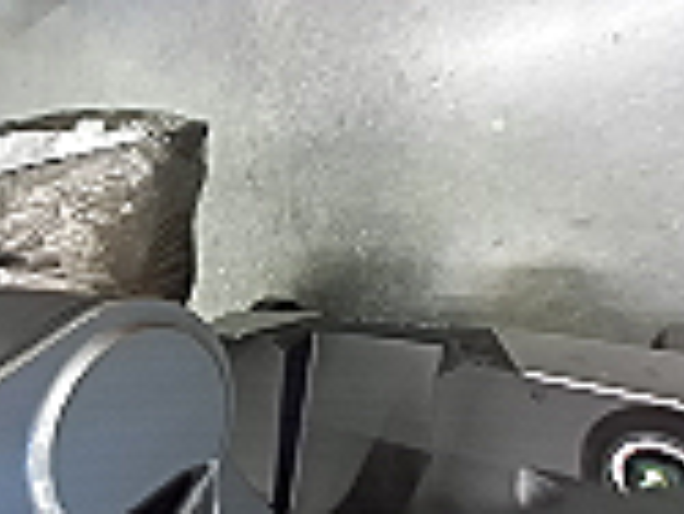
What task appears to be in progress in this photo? Unclear; possibly approaching an object at the left.
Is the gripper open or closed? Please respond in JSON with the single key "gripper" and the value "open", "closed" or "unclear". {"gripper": "unclear"}
What's the distance from my viewpoint to the spot at (68, 205)? about 44.5 centimetres
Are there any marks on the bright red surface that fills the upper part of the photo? The surface is grey, with dark specks.
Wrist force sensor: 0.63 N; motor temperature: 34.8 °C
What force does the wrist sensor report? 0.63 N
